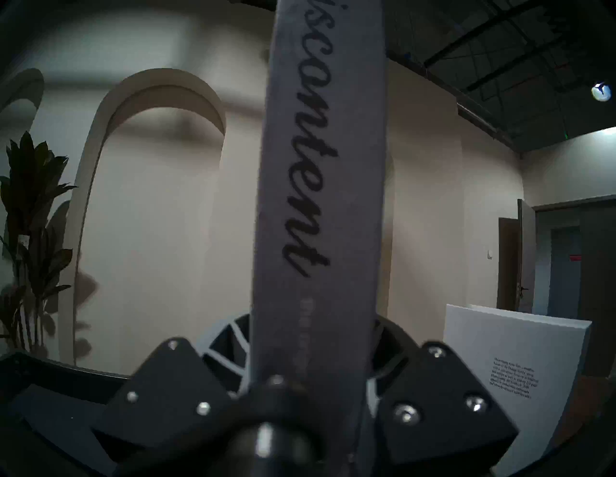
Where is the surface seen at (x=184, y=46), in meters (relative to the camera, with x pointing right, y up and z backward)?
(-0.800, 1.285, -1.313)

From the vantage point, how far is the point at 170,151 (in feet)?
4.711

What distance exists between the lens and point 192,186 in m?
1.470

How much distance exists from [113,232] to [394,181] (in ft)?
6.475

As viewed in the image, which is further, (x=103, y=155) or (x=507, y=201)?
(x=507, y=201)

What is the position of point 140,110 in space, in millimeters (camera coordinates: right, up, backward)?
(-1102, 866, -1377)

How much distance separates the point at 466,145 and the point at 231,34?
2675 millimetres

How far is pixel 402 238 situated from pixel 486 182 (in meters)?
1.814

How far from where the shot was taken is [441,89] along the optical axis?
213.5 cm

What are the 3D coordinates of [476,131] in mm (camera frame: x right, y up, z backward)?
(2162, 1370, -2628)

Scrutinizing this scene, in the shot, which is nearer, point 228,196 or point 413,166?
point 228,196

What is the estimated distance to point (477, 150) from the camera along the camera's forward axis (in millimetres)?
2584

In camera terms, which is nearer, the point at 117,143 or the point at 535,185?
the point at 117,143

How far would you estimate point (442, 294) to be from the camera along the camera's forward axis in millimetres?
1881

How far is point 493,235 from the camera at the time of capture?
254.9 cm

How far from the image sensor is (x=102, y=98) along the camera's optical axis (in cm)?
112.6

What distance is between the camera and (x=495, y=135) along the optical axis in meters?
2.767

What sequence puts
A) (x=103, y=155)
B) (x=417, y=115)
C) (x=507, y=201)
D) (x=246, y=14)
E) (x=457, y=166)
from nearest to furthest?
(x=103, y=155) → (x=246, y=14) → (x=417, y=115) → (x=457, y=166) → (x=507, y=201)

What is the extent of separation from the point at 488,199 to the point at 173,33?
11.451ft

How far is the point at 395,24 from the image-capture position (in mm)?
2968

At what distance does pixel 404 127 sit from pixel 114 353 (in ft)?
8.818

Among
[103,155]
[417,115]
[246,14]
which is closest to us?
[103,155]

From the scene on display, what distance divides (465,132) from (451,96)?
57.8cm
